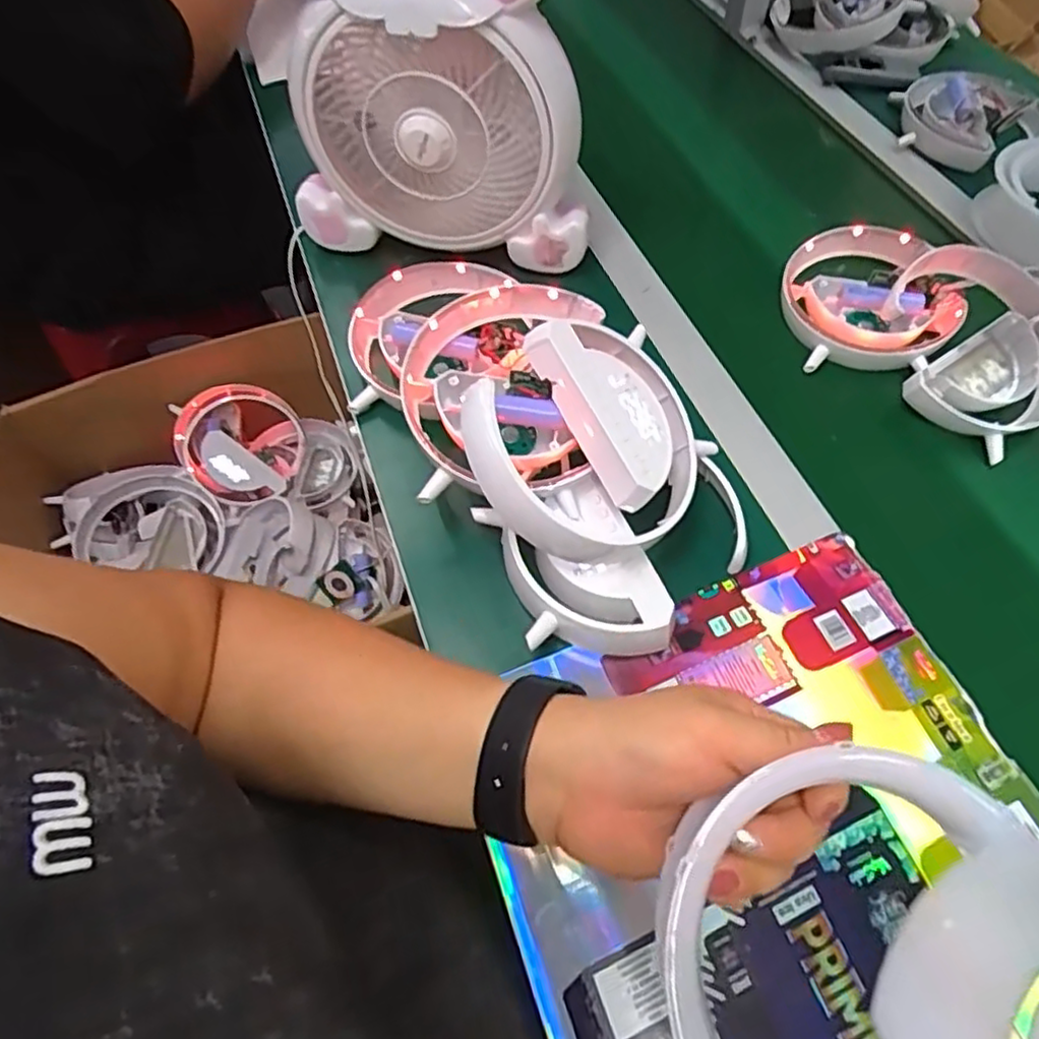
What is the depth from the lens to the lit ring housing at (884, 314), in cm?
59.3
